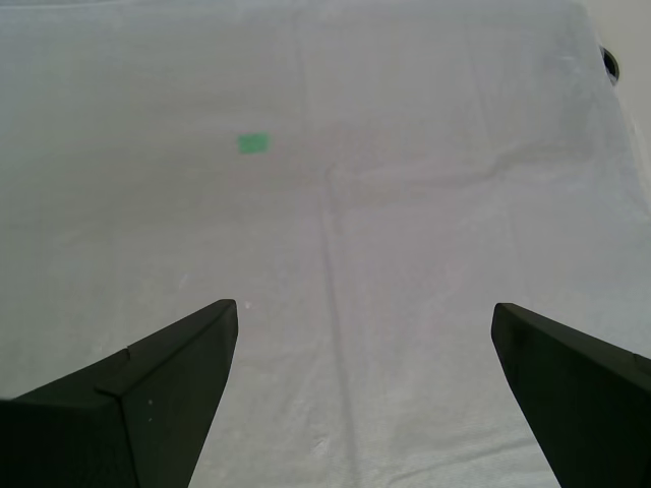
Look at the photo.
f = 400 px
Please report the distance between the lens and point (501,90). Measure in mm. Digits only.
391
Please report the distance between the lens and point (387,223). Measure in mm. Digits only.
355
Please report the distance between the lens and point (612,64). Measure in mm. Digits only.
405
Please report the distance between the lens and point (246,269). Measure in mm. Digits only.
335
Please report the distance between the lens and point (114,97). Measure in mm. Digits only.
362
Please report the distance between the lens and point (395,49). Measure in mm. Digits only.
394
